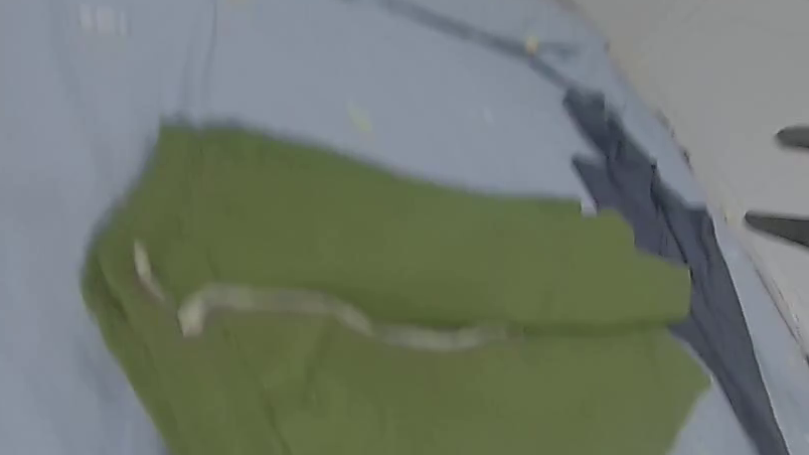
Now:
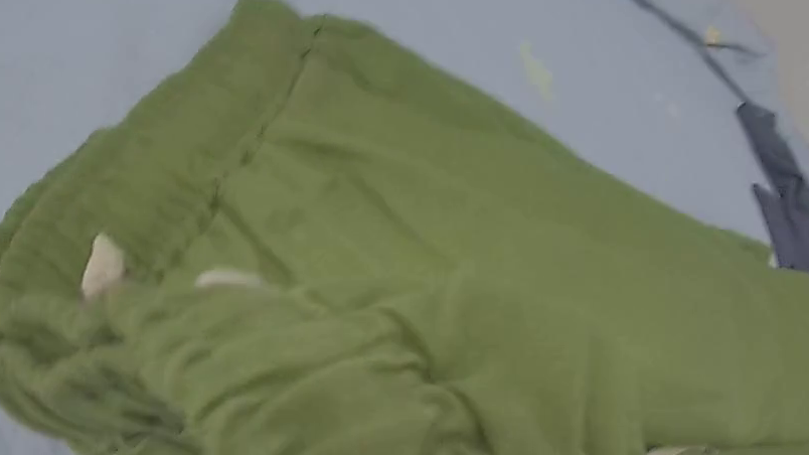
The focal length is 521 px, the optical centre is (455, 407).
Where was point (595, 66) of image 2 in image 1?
[412, 98]
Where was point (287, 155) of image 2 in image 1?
[206, 201]
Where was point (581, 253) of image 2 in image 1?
[380, 222]
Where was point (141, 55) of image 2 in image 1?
[114, 161]
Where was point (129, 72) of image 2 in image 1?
[110, 172]
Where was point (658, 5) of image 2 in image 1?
[477, 28]
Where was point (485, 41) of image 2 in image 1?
[321, 104]
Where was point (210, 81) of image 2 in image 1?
[161, 171]
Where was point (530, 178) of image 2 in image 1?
[350, 188]
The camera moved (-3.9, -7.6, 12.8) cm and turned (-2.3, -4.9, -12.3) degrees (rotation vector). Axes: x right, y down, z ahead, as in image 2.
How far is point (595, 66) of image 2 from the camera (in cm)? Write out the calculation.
Match in image 1: (412, 98)
Lens distortion: too large to triangulate
Estimated depth ~ 34.6 cm
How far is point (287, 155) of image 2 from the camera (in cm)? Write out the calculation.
Match in image 1: (206, 201)
Lens distortion: too large to triangulate
Estimated depth ~ 13.2 cm
